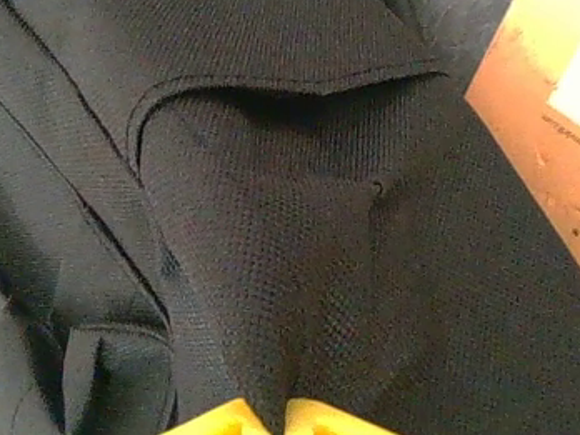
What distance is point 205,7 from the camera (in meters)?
0.148

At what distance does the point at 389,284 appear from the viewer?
0.121m

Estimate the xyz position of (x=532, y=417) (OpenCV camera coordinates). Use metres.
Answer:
(0.045, 0.037, 0.122)

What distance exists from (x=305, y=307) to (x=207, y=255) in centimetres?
1.7

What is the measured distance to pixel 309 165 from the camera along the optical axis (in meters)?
0.125

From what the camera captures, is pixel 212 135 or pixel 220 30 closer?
pixel 212 135

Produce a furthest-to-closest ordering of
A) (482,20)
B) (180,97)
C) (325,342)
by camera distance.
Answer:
(482,20), (180,97), (325,342)

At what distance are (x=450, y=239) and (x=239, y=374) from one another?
6.3cm

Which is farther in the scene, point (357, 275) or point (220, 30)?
point (220, 30)

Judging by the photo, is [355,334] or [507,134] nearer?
[355,334]

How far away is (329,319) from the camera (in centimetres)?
10.5

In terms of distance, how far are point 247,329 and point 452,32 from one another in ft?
0.511

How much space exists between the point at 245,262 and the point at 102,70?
6.0 cm

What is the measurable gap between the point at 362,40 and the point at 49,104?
0.075 m

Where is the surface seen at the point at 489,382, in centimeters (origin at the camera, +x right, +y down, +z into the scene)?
(3.7, 3.1, 12.3)

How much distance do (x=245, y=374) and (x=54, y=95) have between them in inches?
3.62

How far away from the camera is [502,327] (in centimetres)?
12.9

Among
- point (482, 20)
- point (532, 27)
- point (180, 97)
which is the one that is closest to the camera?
point (180, 97)

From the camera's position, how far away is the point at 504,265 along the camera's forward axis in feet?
0.446

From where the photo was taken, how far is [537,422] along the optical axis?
122 millimetres

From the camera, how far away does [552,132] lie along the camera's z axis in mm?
176

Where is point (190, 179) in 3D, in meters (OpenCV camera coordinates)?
(-0.017, -0.007, 0.110)

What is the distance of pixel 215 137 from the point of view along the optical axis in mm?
117
